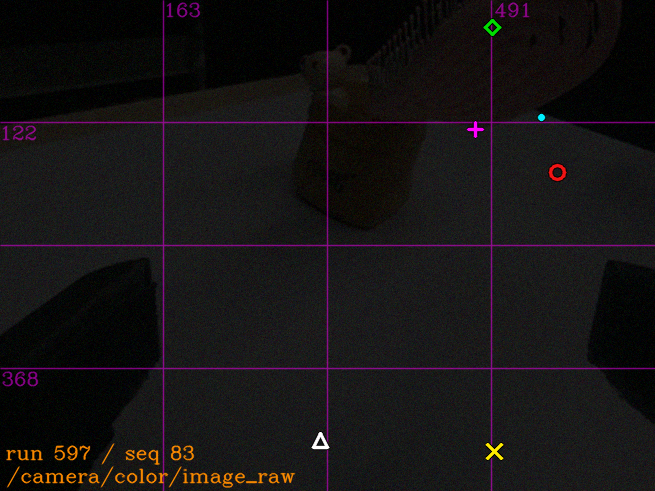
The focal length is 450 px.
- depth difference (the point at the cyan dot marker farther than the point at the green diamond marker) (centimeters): 38.7
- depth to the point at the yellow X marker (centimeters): 18.7
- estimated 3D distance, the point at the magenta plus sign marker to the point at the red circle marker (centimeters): 10.6
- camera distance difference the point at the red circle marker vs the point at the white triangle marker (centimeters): 25.8
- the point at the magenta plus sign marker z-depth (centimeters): 50.2
